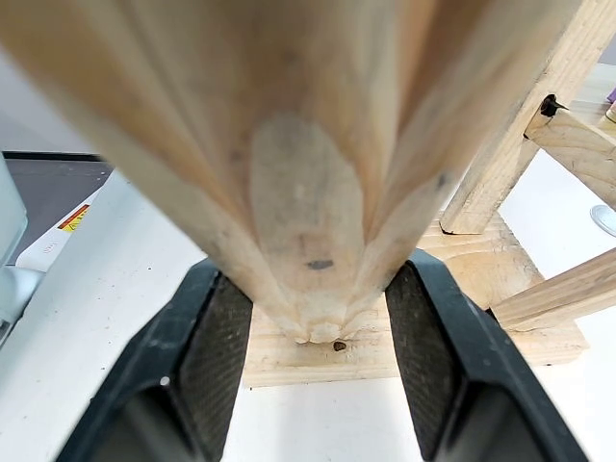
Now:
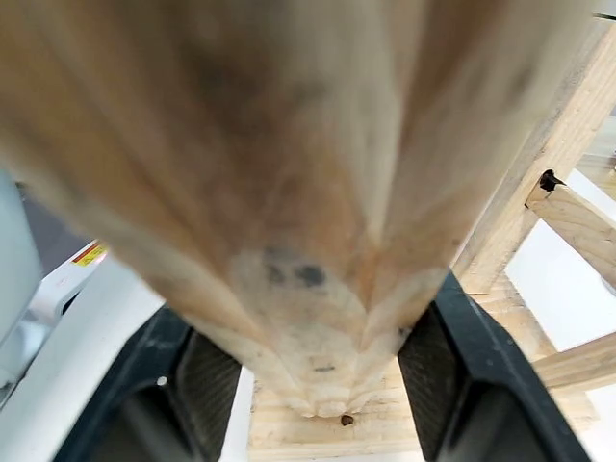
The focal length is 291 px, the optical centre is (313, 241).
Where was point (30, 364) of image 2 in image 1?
[25, 305]
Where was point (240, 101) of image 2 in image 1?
out of view
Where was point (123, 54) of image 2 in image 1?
out of view
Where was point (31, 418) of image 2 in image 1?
[31, 354]
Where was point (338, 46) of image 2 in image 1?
out of view
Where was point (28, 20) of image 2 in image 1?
out of view
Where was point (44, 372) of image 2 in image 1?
[41, 311]
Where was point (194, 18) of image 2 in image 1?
out of view
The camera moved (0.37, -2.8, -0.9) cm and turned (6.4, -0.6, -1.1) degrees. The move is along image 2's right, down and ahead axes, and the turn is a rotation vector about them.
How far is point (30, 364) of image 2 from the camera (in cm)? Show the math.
Same point in image 1: (25, 305)
Lens distortion: small
Corrected for the turn = (25, 305) rotated by (-6.4, 0.6, 1.1) degrees = (21, 333)
Parallax in y = 333 - 364 = -31 px
Pixels from centre = 333 - 241 = 92 px
Depth = (focal length * move down - pixels from centre * move ahead) / parallax = (291 * (-2.8) - 92 * (-0.9)) / (-31) = (-814.8 - (-82.8)) / (-31) = -732 / (-31) = 23.6 cm
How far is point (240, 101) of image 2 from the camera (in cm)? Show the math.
Same point in image 1: out of view, so can't triangulate
Depth: about 3.4 cm
